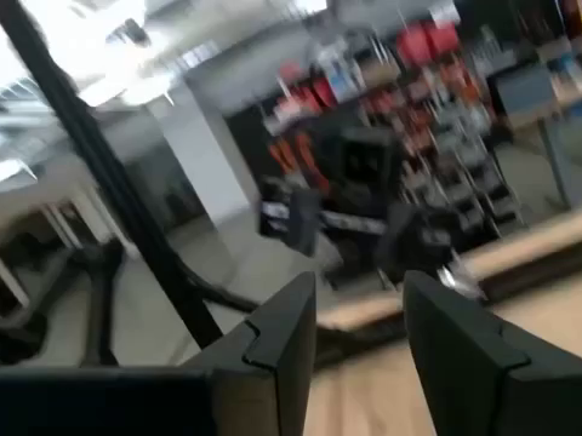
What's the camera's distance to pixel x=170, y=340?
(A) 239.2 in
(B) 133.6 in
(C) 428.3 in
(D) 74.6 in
B

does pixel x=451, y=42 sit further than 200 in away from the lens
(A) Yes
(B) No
B

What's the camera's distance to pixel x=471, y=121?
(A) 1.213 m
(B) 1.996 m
B

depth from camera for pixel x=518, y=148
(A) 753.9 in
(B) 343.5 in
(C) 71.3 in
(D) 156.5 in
D

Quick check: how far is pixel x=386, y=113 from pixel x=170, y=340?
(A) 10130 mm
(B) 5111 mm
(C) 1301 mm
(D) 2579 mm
D

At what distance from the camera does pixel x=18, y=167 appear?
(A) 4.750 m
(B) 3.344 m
A

